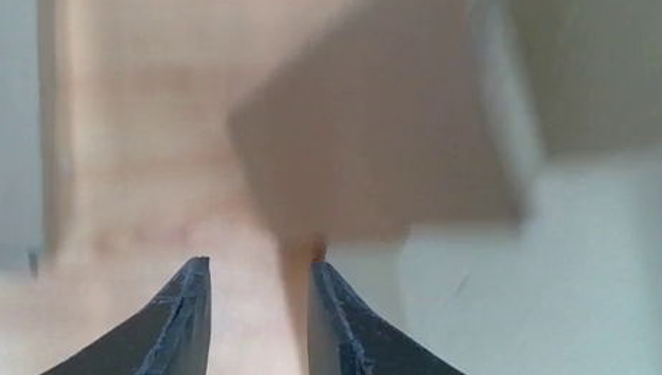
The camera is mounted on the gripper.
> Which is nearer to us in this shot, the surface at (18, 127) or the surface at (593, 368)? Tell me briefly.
The surface at (18, 127), I think.
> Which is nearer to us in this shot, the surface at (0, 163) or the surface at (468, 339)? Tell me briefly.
Pretty sure it's the surface at (0, 163).
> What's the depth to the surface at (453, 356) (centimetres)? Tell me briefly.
Looks like 31.7 centimetres.
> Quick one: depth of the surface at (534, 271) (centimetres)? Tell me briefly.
34.0 centimetres from the camera.
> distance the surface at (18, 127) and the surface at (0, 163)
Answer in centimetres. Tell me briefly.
Close to 1.2 centimetres.
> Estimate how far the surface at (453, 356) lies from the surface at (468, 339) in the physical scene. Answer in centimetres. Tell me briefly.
1.2 centimetres or so.
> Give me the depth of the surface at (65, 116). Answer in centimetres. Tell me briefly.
Around 25.0 centimetres.
